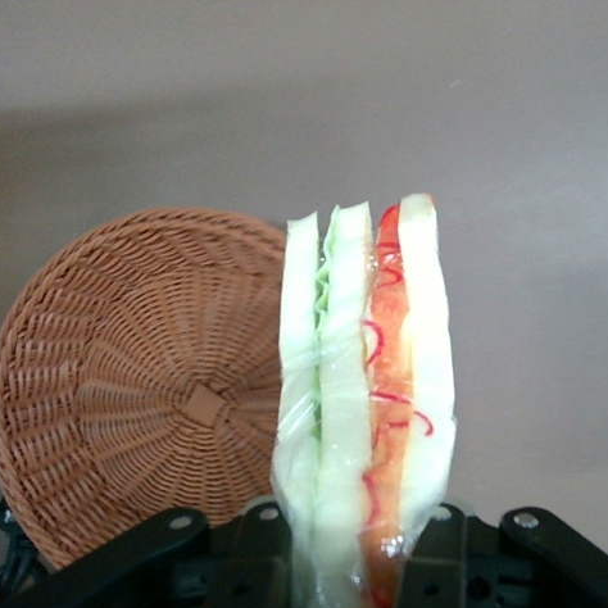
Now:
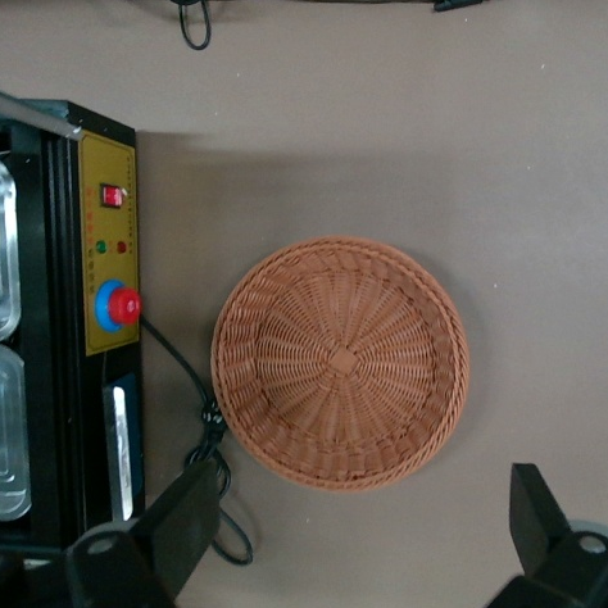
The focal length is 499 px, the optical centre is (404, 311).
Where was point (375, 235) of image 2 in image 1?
[238, 211]
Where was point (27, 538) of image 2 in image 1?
out of view
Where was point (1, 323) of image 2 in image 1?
out of view
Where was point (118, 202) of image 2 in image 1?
out of view
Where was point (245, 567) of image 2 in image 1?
out of view
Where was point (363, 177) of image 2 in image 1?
[212, 127]
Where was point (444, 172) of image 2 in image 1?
[330, 106]
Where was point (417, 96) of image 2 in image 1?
[278, 0]
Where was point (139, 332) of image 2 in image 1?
out of view
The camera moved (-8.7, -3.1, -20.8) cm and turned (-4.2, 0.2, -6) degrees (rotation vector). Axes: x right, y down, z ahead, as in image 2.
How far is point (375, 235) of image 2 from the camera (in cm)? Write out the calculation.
Same point in image 1: (238, 211)
Lens distortion: small
Corrected for the turn = (238, 211) rotated by (4.2, -0.2, 6) degrees = (246, 155)
Shift in x = 246 - 375 = -129 px
Pixels from centre = 246 - 404 = -158 px
Depth = (focal length * move right - pixels from centre * move ahead) / shift = (499 * (-8.7) - (-158) * (-20.8)) / (-129) = (-4341.3 - 3286.4) / (-129) = -7627.7 / (-129) = 59.1 cm
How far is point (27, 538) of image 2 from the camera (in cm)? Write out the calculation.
Same point in image 1: out of view, so can't triangulate
Estimated depth ~ 52.8 cm
